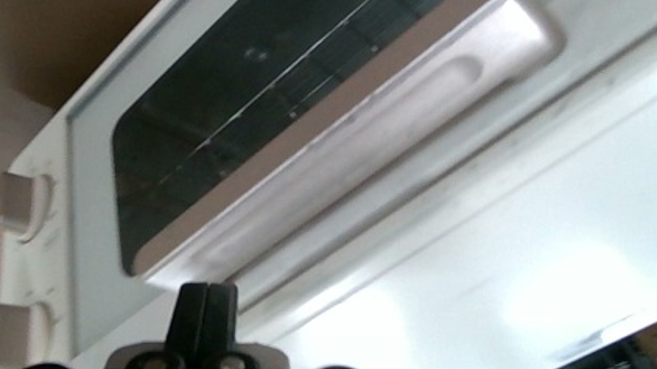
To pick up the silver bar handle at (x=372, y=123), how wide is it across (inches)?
I'd say 1.0in.
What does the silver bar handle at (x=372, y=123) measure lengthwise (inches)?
I'd guess 5.3in.
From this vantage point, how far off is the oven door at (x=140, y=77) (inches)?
About 11.7in.
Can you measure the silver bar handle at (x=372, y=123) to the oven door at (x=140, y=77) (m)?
roughly 0.171m
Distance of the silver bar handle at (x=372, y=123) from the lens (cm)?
That's 15.0cm.
